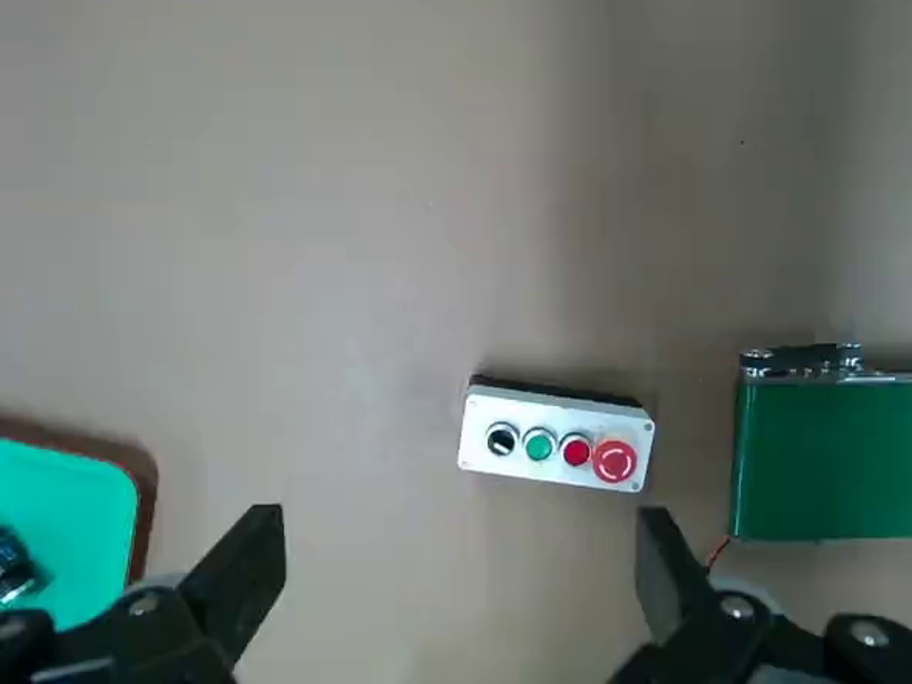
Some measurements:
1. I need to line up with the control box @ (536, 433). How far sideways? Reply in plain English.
The TCP must translate sideways to align with the control box, by 0.037 metres to the right.
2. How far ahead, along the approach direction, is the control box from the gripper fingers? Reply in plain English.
To be level with the control box, the gripper must still advance 0.362 metres.
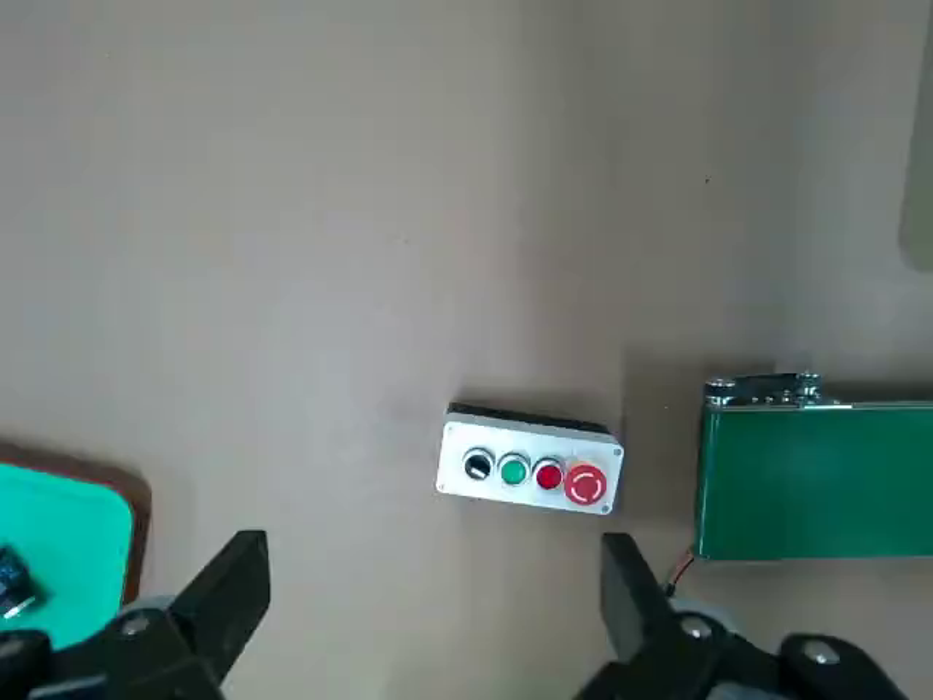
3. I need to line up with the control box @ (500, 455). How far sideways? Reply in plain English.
The TCP must translate sideways to align with the control box @ (500, 455), by 0.032 metres to the right.
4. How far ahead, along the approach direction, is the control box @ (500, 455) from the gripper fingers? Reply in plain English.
To be level with the control box @ (500, 455), the gripper must still advance 0.366 metres.
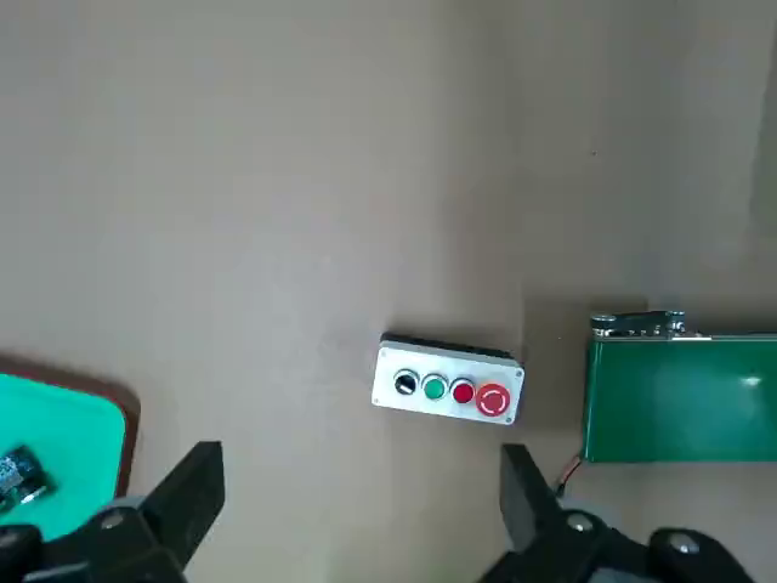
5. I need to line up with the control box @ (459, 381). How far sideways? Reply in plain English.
The TCP must translate sideways to align with the control box @ (459, 381), by 0.080 metres to the right.
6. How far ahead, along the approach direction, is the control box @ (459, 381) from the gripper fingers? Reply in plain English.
To be level with the control box @ (459, 381), the gripper must still advance 0.374 metres.
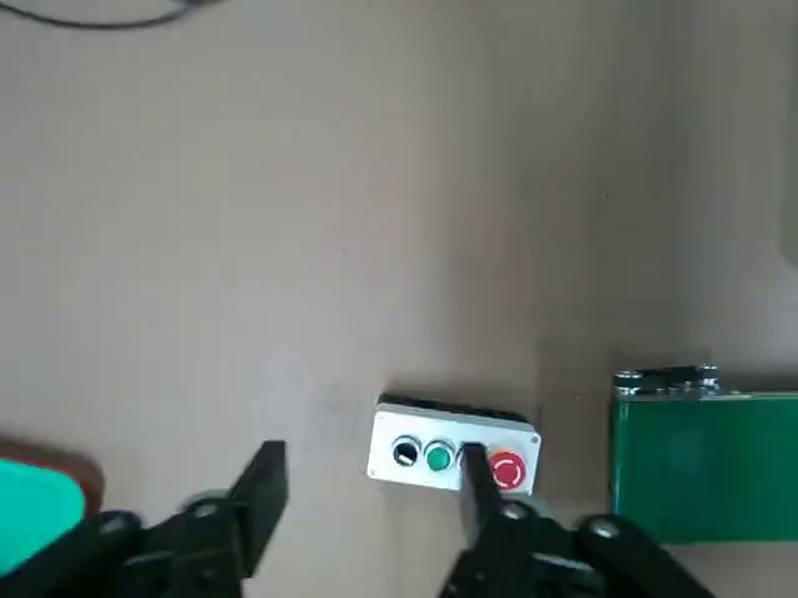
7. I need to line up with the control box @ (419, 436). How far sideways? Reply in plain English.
The TCP must translate sideways to align with the control box @ (419, 436), by 0.021 metres to the right.
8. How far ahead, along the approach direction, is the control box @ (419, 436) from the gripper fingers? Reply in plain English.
To be level with the control box @ (419, 436), the gripper must still advance 0.317 metres.
